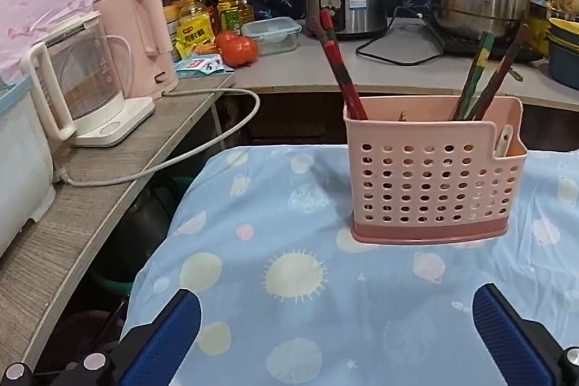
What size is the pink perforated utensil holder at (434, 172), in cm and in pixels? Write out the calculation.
Actual size ≈ 15.9 cm
Edges: (433, 95), (438, 243)
Size in the image = sqrt((438 - 433)^2 + (243 - 95)^2) = 148 px
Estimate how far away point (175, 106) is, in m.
0.550
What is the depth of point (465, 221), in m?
0.343
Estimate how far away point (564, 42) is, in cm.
58.0
